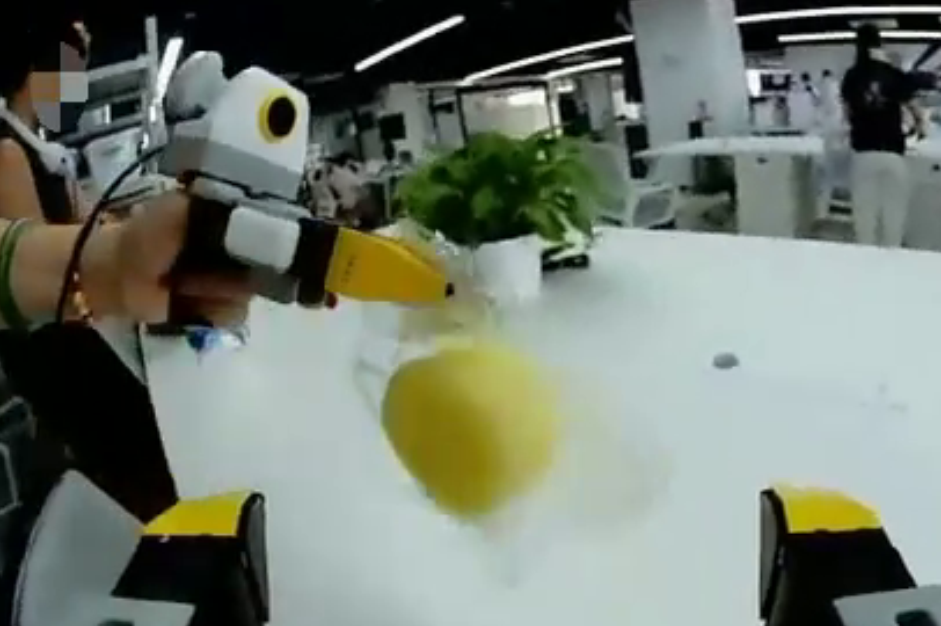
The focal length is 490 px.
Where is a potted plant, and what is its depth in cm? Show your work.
Pixel: (506, 198)
Edges: (463, 244), (567, 137)
Apparent span = √((567 - 463)² + (244 - 137)²) = 149 px
True span ≈ 27.3 cm
Depth = focal length × true span / apparent span = 490 × 27.3 / 149 = 89.8 cm
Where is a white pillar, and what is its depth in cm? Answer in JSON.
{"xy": [687, 38], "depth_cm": 490.9}
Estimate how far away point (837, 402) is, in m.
0.444
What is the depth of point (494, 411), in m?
0.182
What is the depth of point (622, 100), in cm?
542.9
